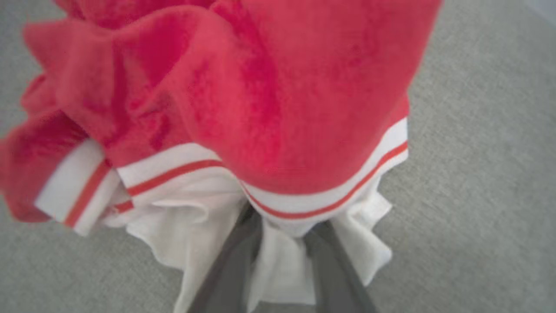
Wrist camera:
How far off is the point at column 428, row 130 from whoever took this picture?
roughly 112 millimetres
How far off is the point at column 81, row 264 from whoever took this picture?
roughly 96 millimetres
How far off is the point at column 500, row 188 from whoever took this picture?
roughly 108 millimetres
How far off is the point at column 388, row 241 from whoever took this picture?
roughly 96 millimetres
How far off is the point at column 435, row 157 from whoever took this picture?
roughly 109 millimetres
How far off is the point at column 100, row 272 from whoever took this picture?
roughly 95 millimetres
